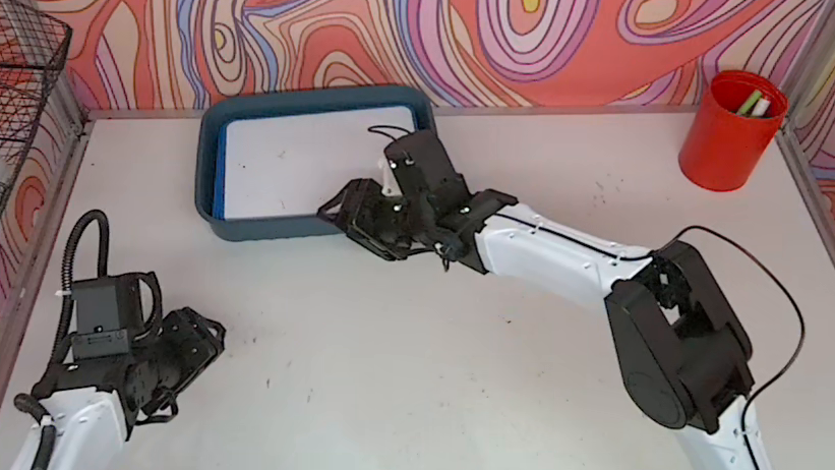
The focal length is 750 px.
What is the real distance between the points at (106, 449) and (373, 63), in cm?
76.2
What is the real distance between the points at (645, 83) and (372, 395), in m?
0.688
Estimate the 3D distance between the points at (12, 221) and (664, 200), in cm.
96.1
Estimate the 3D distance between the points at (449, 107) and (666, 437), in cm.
62.1
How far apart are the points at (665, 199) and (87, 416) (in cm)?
86.0
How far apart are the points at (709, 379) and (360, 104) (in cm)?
74.0
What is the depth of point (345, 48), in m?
1.178
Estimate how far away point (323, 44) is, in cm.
116.1
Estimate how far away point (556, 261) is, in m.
0.661
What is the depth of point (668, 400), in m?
0.584
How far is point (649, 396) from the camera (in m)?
0.605
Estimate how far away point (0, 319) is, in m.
1.038
